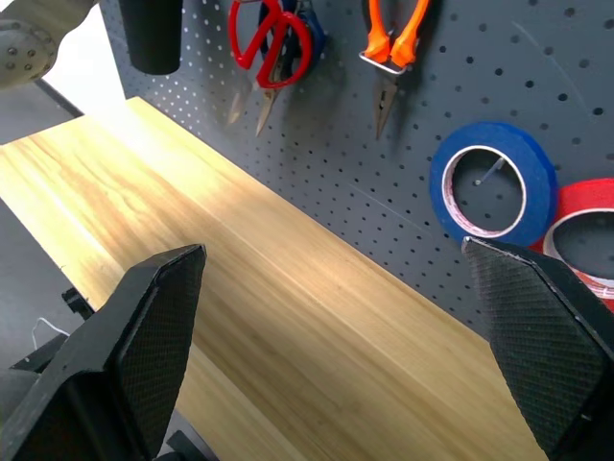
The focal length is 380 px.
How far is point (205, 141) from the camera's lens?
2.140 feet

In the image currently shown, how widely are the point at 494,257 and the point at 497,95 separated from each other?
26.1cm

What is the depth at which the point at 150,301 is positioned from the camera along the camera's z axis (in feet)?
0.23

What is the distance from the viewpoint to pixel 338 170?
18.43 inches

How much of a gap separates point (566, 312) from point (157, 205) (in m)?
0.55

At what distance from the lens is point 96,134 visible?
0.65 metres

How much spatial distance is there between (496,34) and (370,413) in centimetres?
35.7

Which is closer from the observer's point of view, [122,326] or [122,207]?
[122,326]

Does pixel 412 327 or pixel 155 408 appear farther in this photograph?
pixel 412 327

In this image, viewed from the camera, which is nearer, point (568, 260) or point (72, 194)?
point (568, 260)

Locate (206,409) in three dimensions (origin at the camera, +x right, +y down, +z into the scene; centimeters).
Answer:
(-9.9, 18.5, 37.9)

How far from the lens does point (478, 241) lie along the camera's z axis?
0.10 meters

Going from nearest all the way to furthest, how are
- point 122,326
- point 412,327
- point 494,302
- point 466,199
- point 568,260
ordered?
1. point 122,326
2. point 494,302
3. point 568,260
4. point 466,199
5. point 412,327

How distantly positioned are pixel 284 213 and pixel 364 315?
19.2 centimetres

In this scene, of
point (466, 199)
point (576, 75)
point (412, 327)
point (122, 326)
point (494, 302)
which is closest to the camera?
point (122, 326)

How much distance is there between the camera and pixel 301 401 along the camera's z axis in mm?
389

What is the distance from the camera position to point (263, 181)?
1.942 feet

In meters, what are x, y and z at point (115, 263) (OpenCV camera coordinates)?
(-0.241, 0.048, 0.480)

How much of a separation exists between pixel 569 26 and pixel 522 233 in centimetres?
14.4

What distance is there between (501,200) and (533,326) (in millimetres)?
298

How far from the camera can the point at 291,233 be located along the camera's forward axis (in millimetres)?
536

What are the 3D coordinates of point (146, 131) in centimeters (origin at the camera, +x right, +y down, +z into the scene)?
(-27.9, -16.8, 66.7)

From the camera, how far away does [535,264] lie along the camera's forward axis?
2.98 inches
